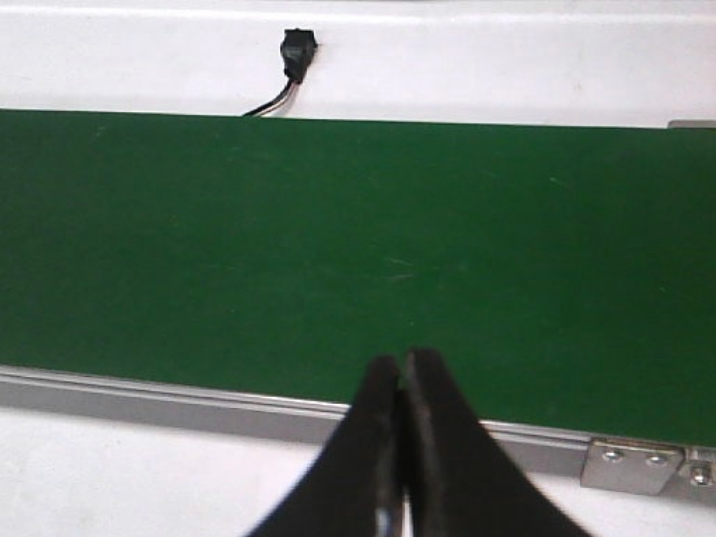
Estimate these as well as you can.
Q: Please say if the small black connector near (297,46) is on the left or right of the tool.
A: left
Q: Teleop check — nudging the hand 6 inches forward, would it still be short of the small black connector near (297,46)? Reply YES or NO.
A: YES
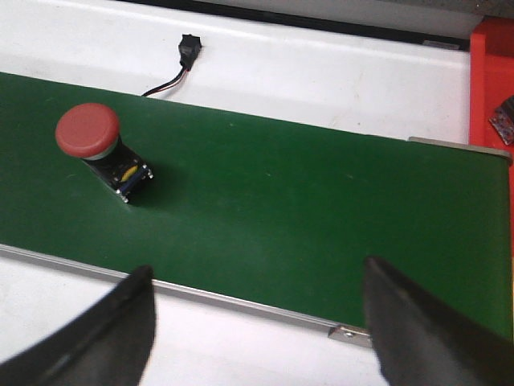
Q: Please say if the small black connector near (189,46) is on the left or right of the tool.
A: left
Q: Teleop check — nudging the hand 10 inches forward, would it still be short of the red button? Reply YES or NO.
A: NO
